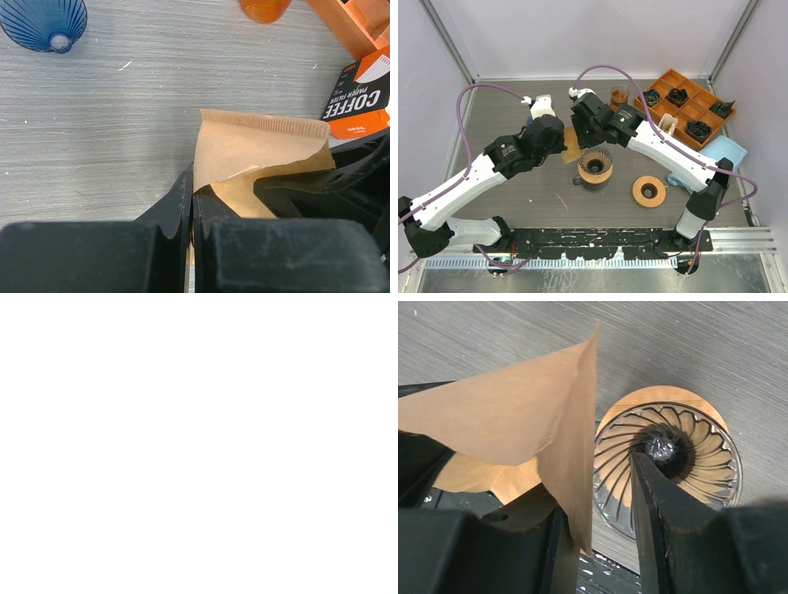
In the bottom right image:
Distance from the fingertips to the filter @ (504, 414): 6.5 centimetres.
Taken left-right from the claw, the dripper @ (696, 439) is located 6.8 centimetres to the right.
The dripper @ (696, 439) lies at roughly 25.1 centimetres from the camera.
